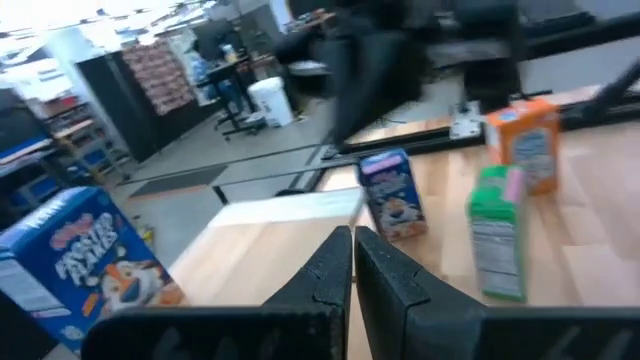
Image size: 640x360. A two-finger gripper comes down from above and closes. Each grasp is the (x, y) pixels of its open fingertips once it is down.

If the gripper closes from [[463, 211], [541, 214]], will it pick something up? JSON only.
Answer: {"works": true}

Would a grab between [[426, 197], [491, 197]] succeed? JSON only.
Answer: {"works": false, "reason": "finger_hits_object"}

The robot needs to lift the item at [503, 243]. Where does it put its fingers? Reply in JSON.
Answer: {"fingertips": [[465, 207], [542, 211]]}

